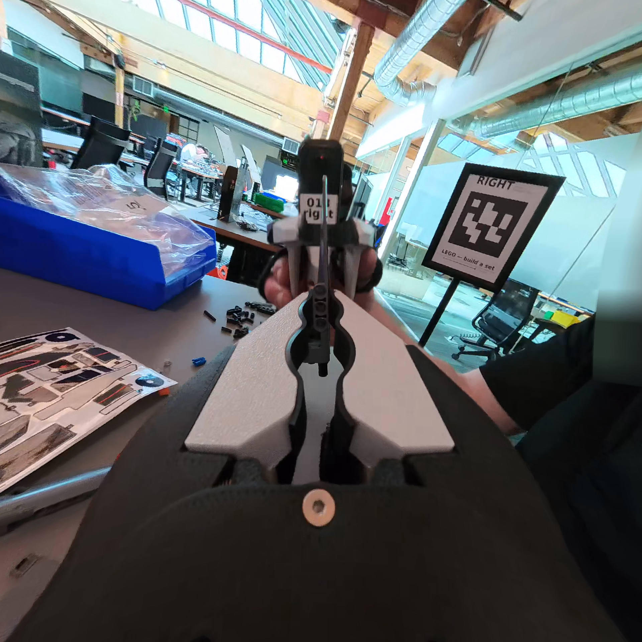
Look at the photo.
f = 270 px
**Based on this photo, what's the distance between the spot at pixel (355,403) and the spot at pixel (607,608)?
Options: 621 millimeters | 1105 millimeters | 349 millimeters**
349 millimeters

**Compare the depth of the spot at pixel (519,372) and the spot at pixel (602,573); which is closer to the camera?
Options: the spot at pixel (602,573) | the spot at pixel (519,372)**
the spot at pixel (602,573)

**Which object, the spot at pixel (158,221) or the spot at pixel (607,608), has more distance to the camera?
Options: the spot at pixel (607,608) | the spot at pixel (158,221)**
the spot at pixel (158,221)

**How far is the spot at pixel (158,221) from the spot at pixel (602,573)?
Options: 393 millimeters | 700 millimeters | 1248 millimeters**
700 millimeters

